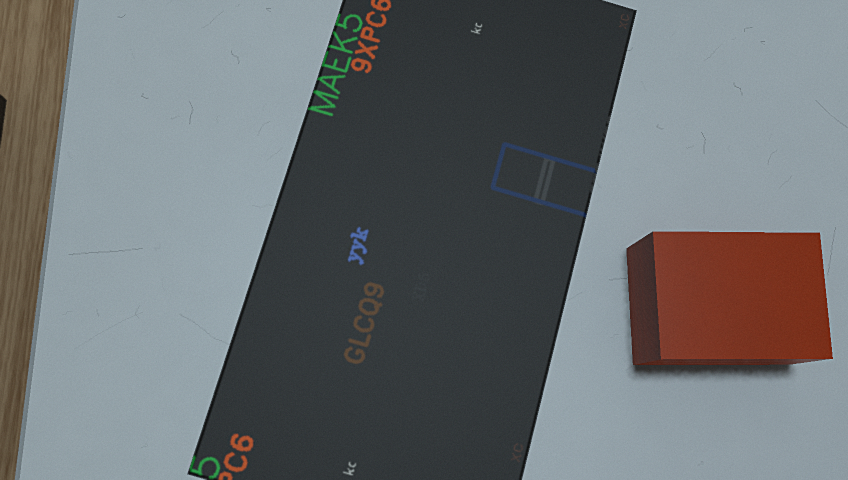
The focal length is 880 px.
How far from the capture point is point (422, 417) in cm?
17.6

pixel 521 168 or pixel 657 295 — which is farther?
pixel 657 295

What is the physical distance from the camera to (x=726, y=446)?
0.258 meters

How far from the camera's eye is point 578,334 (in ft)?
0.859

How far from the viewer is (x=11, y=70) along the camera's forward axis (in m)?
1.087

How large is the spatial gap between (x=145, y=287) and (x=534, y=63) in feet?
0.432

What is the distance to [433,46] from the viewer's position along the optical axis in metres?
0.193

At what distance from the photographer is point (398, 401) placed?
0.579 ft

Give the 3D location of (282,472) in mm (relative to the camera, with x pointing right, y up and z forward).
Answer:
(-28, -45, 172)

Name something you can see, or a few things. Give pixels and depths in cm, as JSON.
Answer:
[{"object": "block", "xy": [728, 298], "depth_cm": 24.2}]

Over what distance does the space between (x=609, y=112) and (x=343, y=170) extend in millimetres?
59

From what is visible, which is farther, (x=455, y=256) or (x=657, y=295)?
(x=657, y=295)

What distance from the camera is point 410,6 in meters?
0.194

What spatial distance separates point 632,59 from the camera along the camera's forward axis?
281 mm

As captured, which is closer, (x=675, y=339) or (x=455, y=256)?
(x=455, y=256)

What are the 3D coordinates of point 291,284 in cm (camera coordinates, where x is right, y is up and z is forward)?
(-2.7, -0.9, 18.0)

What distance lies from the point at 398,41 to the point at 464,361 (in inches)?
2.77
